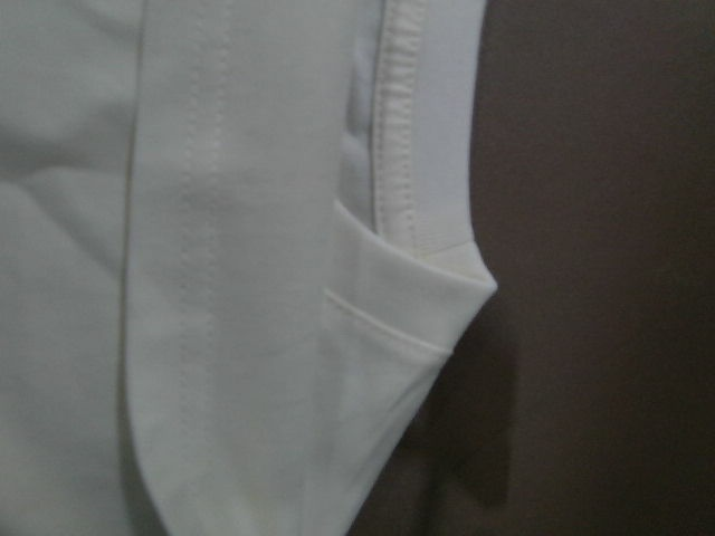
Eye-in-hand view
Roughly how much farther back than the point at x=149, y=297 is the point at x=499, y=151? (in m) about 0.021m
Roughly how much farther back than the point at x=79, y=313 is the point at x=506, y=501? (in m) about 0.037m
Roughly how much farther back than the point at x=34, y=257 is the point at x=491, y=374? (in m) about 0.035m
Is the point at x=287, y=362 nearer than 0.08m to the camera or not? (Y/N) N
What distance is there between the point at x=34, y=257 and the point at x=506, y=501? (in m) about 0.150m
